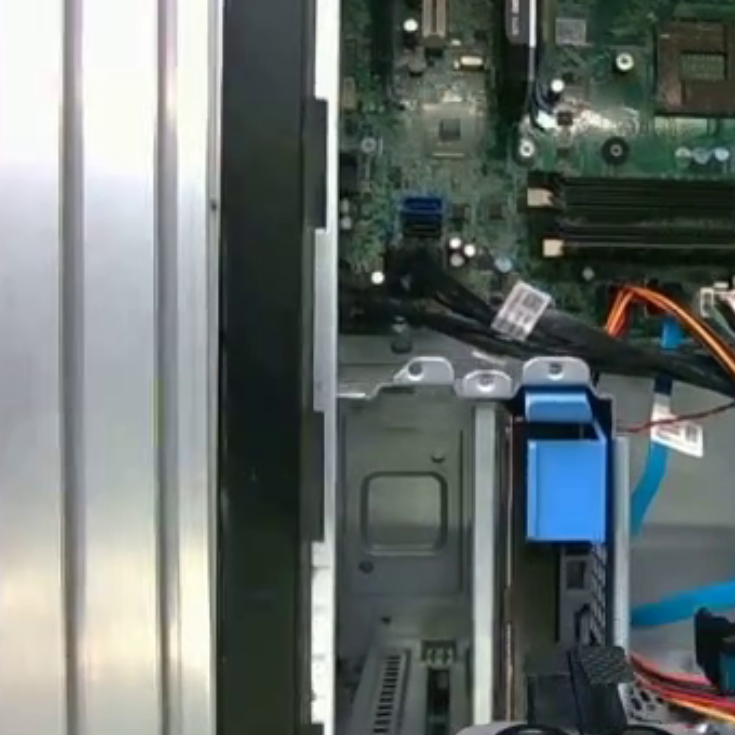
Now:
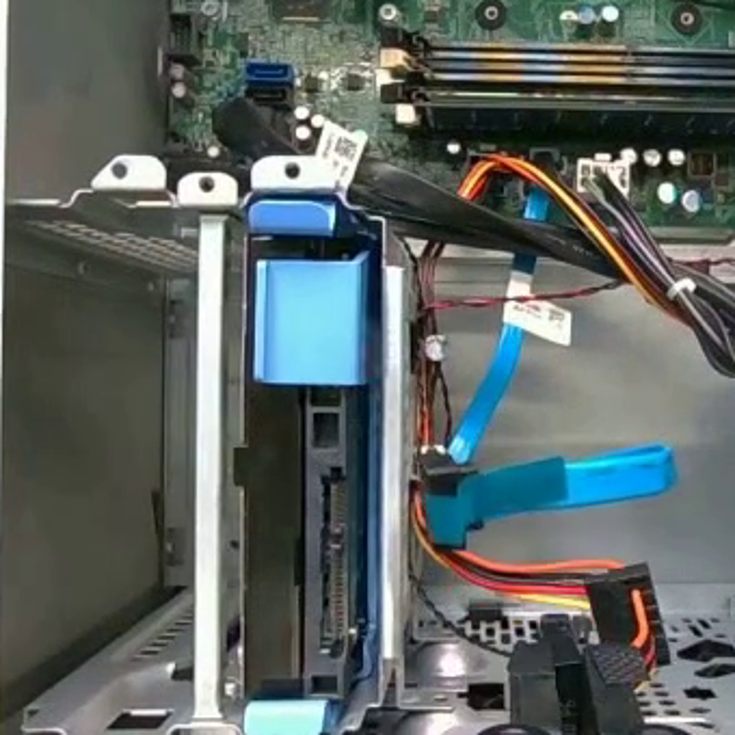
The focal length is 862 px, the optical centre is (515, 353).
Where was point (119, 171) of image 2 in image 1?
[415, 370]
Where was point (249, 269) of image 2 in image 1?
[517, 446]
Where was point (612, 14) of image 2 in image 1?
[723, 154]
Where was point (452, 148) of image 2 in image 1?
[587, 273]
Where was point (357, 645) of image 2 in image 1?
out of view
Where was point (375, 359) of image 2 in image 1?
[605, 511]
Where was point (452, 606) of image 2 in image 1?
hidden
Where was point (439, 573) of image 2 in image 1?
hidden
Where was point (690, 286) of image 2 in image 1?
out of view
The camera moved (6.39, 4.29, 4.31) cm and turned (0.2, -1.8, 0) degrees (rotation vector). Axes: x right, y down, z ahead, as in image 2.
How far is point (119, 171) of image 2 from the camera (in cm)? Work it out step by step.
Same point in image 1: (415, 370)
Lens distortion: small
Without the rotation = (415, 370) rotated by (-0.2, 1.8, 0) degrees = (442, 373)
Disparity in x = 442 - 119 = 323 px
Pixels from centre = 442 - 515 = -73 px
Depth = (focal length * move right - pixels from centre * move ahead) / disparity = (862 * 6.39 - (-73) * 4.31) / 323 = (5508.18 - (-314.63)) / 323 = 5822.81 / 323 = 18.0 cm
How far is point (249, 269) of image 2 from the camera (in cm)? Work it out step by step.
Same point in image 1: (517, 446)
Lens distortion: small
Without the rotation = (517, 446) rotated by (-0.2, 1.8, 0) degrees = (544, 449)
Disparity in x = 544 - 249 = 295 px
Pixels from centre = 544 - 515 = 29 px
Depth = (focal length * move right - pixels from centre * move ahead) / disparity = (862 * 6.39 - 29 * 4.31) / 295 = (5508.18 - 124.99) / 295 = 5383.19 / 295 = 18.2 cm
